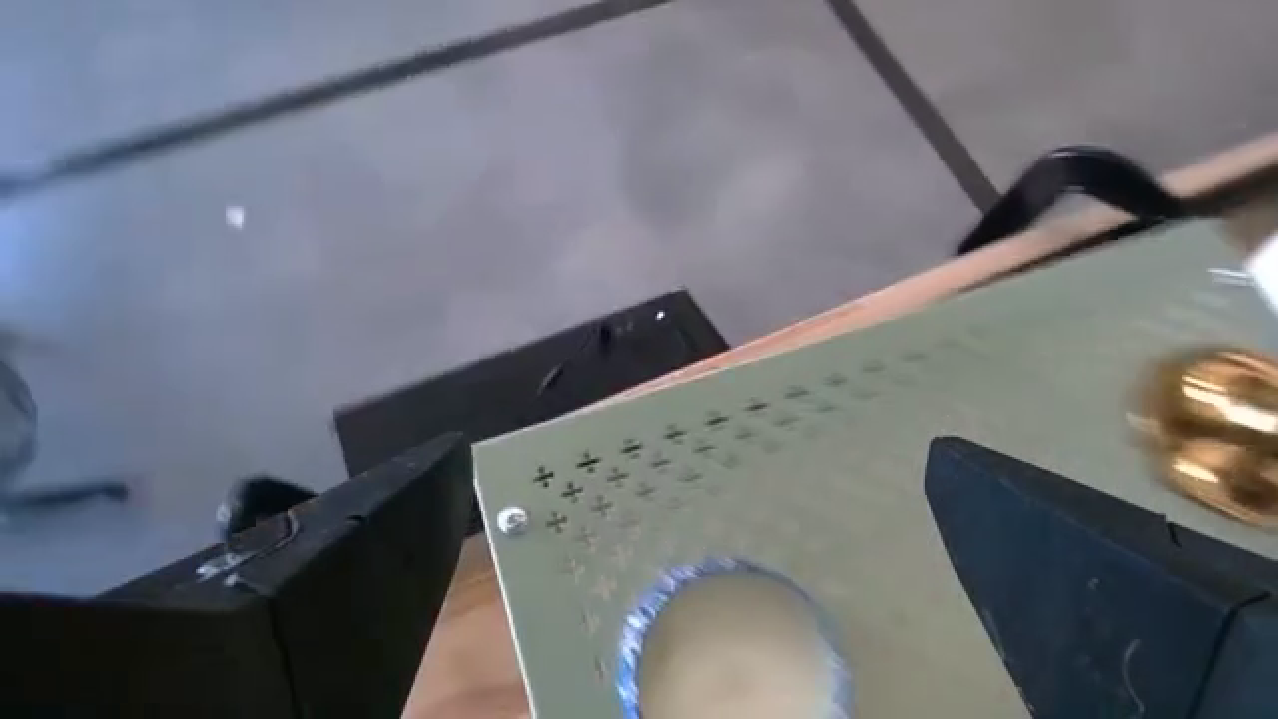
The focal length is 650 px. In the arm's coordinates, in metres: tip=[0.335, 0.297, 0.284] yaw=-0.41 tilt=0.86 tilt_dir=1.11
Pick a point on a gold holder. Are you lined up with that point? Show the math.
Gold holder: at (1209, 398)
Where the gripper would land, going straight down: (653, 594)
Offset right in the image ~ 0.194 m
Offset up in the image ~ 0.063 m
Image right, in the arm's axes = (cos(yaw), sin(yaw)) = (cos(-0.41), sin(-0.41)) = (0.917, -0.399)
Image up, in the arm's axes = (-sin(yaw), cos(yaw)) = (0.399, 0.917)
Move = offset right * image right + offset up * image up = 0.194 * (0.917, -0.399) + 0.063 * (0.399, 0.917) = (0.203, -0.020) m
New position = tip + move = (0.335, 0.297) + (0.203, -0.020) = (0.538, 0.277) m
Distance to move = sqrt(0.203**2 + (-0.020)**2) = 0.204 m
Lined up (within 0.02 m)? 0.204 >= 0.02, so no
